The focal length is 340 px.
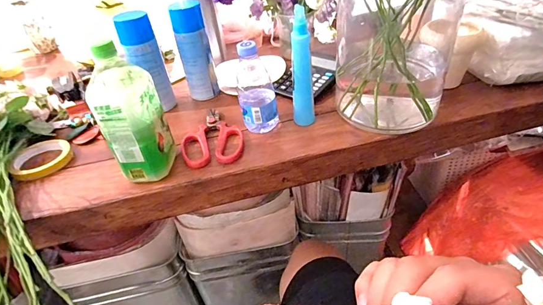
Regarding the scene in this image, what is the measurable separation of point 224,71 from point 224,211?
0.317m

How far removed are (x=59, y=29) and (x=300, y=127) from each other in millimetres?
864

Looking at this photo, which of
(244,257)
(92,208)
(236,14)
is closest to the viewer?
(92,208)

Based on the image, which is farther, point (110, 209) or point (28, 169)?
point (28, 169)

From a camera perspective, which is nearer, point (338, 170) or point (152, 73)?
point (338, 170)

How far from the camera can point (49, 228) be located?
538 mm

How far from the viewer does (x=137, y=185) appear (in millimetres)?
551

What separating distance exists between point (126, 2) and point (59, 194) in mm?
672

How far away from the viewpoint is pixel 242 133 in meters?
0.628

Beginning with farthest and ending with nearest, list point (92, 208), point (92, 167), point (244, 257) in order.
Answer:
1. point (244, 257)
2. point (92, 167)
3. point (92, 208)

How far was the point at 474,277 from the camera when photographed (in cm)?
18.7

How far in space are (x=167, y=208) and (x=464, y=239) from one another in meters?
0.893

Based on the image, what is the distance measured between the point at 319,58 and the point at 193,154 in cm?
37.6

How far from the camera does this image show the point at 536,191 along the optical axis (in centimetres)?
98.1

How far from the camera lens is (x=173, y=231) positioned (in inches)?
33.00

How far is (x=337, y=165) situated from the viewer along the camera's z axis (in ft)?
1.967

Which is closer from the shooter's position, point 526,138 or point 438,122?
point 438,122

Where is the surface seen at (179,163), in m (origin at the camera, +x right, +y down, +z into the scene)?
(-0.155, 0.019, 0.587)

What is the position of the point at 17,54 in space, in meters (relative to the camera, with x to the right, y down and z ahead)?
(-0.824, -0.318, 1.138)

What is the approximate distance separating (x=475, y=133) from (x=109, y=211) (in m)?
0.660

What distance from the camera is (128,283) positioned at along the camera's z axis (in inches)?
34.40

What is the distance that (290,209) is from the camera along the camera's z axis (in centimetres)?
83.9

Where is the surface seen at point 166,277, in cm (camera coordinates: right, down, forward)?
(-26.3, 31.5, 88.3)
